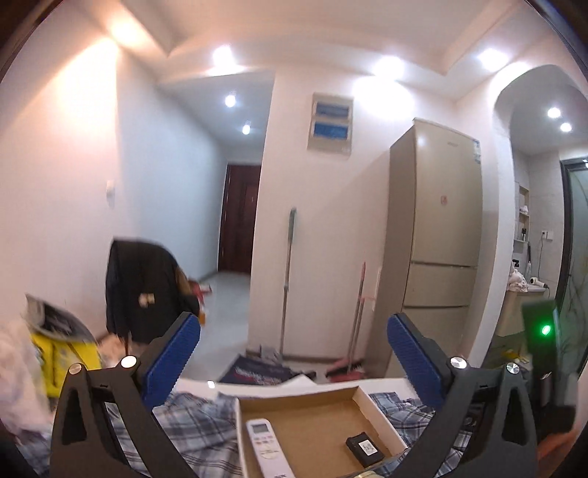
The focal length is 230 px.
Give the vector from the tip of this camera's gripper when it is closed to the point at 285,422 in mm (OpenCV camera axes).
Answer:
(-14, 271, 181)

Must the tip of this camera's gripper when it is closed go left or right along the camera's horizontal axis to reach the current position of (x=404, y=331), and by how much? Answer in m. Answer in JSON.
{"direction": "right", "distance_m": 0.051}

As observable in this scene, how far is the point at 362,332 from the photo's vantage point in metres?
1.618

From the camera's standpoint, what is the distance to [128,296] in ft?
3.529

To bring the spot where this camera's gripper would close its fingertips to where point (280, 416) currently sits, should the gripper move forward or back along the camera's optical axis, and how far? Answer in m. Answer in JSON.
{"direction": "forward", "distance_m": 0.194}

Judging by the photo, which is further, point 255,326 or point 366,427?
point 255,326

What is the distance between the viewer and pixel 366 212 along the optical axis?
155.3cm

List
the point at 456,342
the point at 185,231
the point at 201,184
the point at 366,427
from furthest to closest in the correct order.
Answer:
1. the point at 201,184
2. the point at 185,231
3. the point at 456,342
4. the point at 366,427

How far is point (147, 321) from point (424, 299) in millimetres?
1615

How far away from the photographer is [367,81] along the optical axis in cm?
145.1

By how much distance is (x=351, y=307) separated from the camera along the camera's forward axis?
5.271 feet

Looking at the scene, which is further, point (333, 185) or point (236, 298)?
point (236, 298)

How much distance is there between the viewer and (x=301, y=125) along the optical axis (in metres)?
1.520

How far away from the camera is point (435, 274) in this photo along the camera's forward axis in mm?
1076

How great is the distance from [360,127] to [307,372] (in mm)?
1877

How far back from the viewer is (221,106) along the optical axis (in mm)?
2298

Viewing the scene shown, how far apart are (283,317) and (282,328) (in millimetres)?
95

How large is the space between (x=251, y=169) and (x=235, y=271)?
200.0 cm

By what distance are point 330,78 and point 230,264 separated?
11.970ft

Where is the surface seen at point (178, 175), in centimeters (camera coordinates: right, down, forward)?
(-146.2, -92.1, 251.0)

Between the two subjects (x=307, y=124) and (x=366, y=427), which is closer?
(x=366, y=427)

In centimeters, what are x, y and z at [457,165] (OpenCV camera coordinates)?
(96.9, -48.8, 101.0)

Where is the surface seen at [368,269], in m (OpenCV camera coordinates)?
(0.547, 0.153, 1.582)

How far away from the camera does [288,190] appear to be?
156.8 centimetres

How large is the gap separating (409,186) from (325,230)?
0.662 m

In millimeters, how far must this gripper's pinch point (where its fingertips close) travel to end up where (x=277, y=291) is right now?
1517

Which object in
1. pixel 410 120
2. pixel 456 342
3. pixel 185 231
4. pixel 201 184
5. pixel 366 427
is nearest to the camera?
pixel 366 427
